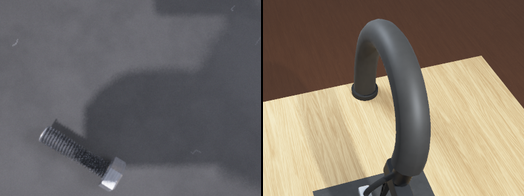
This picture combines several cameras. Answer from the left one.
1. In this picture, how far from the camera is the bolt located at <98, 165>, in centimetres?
I'd say 12.8 cm.
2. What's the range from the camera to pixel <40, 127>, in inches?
I'd say 5.4 in.
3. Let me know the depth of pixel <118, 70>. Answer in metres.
Approximately 0.141 m.
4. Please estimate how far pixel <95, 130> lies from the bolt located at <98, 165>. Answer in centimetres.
My estimate is 2.1 cm.
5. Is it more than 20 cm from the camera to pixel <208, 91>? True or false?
False
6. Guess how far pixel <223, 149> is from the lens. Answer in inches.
5.6 in.
